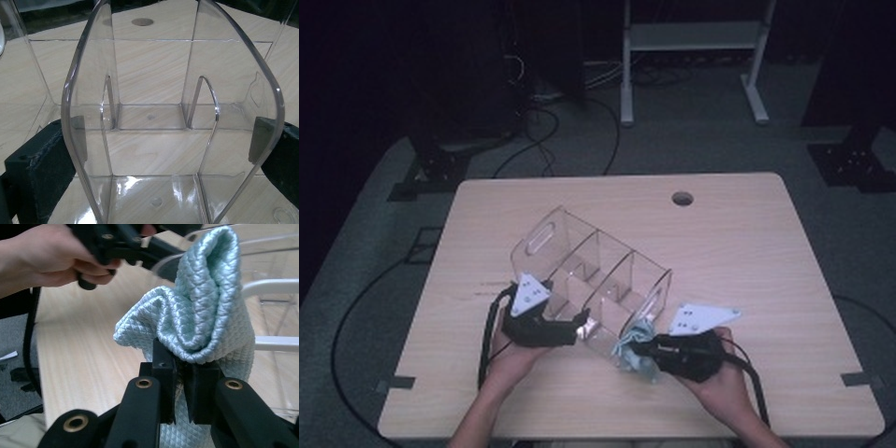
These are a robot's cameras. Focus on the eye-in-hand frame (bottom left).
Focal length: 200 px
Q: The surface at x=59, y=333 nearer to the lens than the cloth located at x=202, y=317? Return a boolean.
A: false
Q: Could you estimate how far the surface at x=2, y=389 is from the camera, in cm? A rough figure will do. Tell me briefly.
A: The range from the camera to the surface at x=2, y=389 is 107 cm.
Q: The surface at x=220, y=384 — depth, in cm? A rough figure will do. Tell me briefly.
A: Measured from the camera, the surface at x=220, y=384 is 7 cm away.
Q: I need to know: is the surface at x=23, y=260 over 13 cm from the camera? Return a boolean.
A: true
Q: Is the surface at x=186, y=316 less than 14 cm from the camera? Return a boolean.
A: true
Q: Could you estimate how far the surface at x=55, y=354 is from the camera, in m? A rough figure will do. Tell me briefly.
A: The distance from the camera to the surface at x=55, y=354 is 0.26 m.
